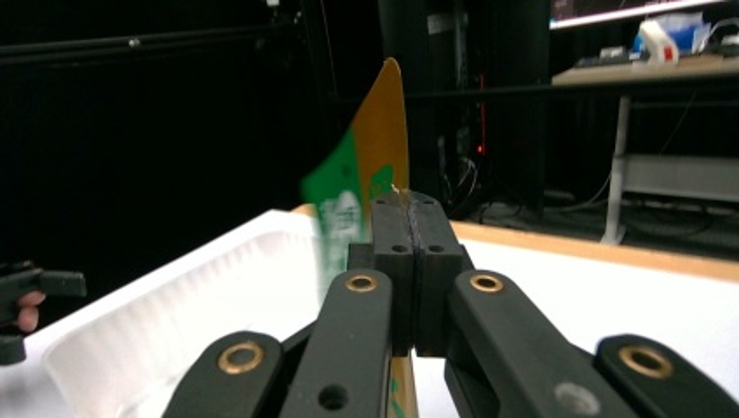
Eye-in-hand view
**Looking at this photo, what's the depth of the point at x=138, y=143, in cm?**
About 109.3 centimetres

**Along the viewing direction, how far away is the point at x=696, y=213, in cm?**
About 166.4 centimetres

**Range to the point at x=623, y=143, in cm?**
About 141.1 centimetres

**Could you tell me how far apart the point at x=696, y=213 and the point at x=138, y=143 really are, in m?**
About 2.204 metres

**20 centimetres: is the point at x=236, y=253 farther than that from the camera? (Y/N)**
Y

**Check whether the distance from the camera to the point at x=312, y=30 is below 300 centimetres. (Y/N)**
Y

